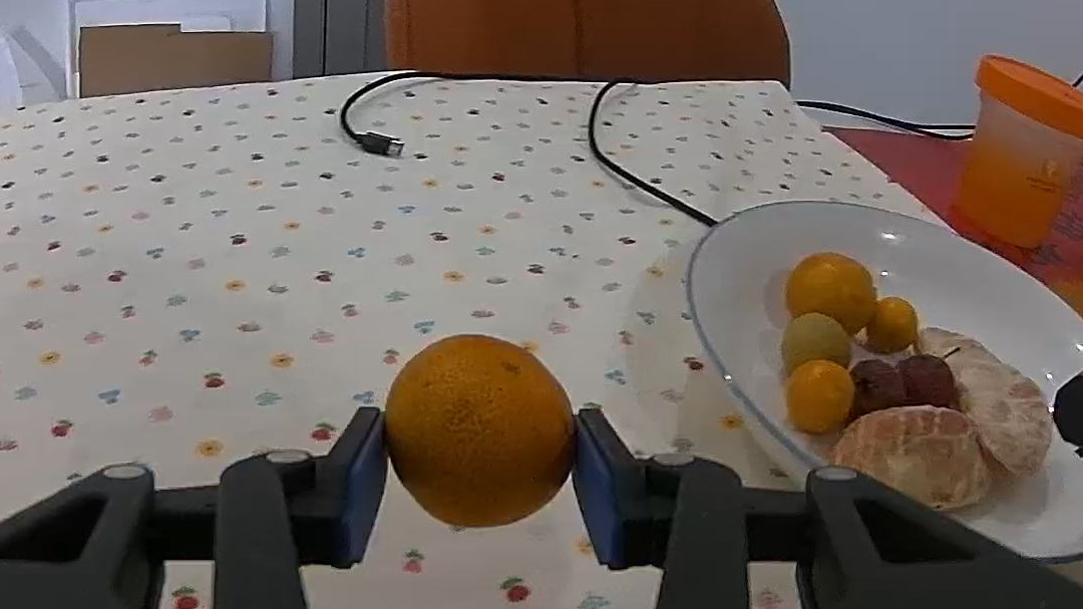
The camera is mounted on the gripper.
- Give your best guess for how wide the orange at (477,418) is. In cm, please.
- 3.5 centimetres
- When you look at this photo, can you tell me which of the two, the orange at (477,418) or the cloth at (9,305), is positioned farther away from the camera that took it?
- the cloth
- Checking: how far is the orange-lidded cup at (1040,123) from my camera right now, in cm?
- 36.6 centimetres
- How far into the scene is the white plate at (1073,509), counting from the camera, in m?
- 0.191 metres
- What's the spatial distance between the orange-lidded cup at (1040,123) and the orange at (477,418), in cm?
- 43.3 centimetres
